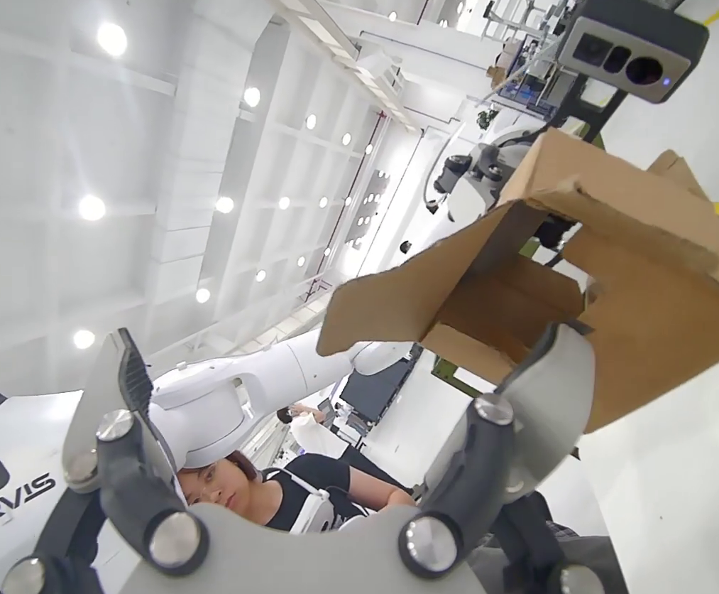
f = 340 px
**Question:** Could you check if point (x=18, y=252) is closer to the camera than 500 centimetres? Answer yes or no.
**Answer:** yes

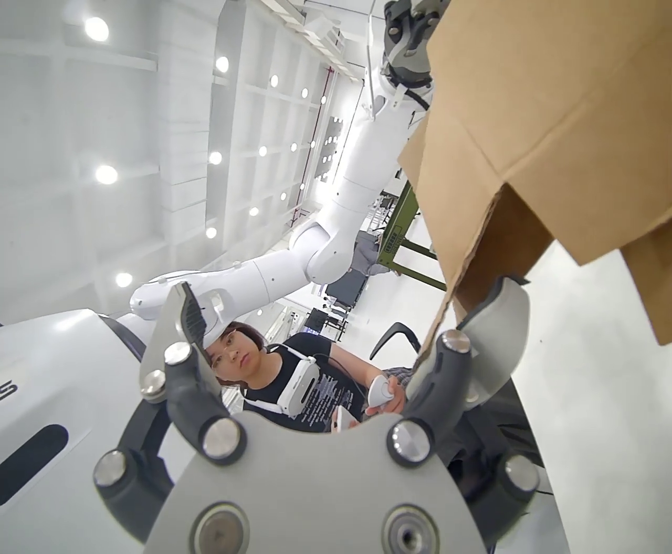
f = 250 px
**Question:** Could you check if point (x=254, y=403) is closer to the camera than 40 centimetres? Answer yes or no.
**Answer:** no

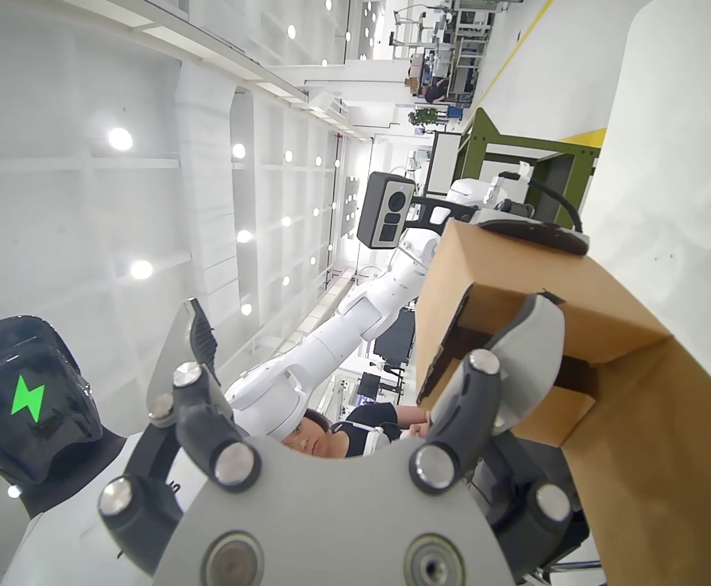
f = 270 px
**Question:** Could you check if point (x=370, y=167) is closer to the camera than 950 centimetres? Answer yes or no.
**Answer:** yes

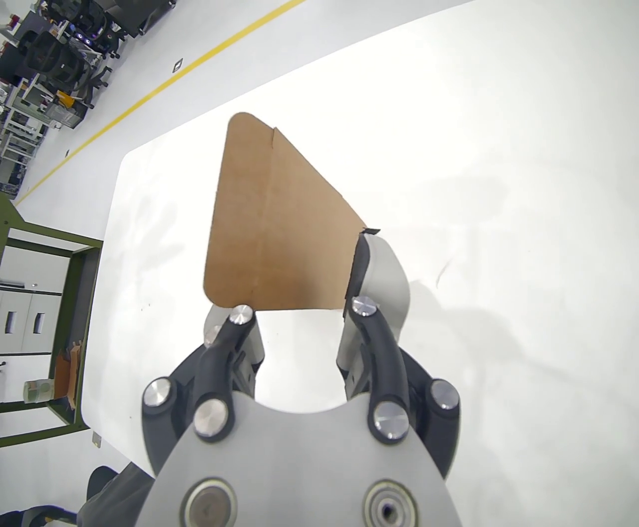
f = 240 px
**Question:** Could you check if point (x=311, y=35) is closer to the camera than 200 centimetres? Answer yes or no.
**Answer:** yes

